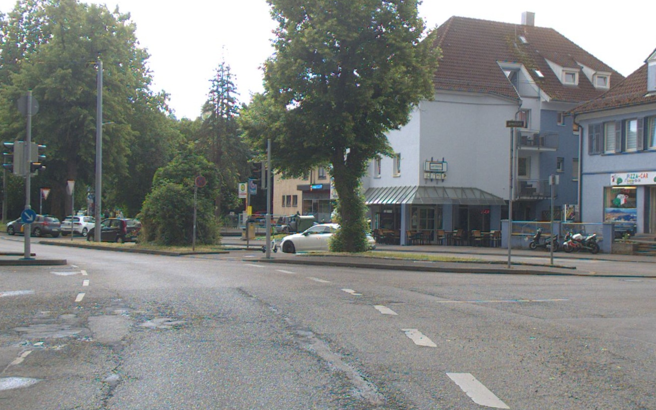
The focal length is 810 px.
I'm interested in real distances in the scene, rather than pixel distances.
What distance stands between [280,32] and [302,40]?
235 cm

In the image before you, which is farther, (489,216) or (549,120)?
(489,216)

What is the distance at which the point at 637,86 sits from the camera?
43.1 m

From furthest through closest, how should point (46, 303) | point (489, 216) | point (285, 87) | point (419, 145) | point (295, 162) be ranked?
point (489, 216) → point (419, 145) → point (295, 162) → point (285, 87) → point (46, 303)

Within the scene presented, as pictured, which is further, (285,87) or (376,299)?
(285,87)

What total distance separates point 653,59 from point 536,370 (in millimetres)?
36655

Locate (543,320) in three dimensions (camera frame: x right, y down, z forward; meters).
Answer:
(3.29, 1.68, 12.34)

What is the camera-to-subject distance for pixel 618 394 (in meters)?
7.21

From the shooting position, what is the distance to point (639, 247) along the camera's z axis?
37785 millimetres

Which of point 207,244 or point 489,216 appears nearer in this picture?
point 207,244

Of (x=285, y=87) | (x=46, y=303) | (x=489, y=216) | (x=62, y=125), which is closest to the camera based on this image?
(x=46, y=303)

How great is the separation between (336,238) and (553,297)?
14.9 metres

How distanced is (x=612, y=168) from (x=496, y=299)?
99.5 feet

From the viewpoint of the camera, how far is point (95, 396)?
706 cm

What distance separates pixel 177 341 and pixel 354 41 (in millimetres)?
19301

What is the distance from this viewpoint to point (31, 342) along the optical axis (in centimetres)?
986

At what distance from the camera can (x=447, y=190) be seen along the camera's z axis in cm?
4826

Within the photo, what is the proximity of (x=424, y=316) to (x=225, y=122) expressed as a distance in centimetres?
6283

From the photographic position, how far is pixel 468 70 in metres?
50.6

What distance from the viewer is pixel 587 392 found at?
7.20m

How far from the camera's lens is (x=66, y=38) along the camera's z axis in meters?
65.5

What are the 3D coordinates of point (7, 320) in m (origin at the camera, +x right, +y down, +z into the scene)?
(-4.62, 1.59, 11.87)

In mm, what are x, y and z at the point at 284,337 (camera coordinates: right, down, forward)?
(-541, 1565, 10095)
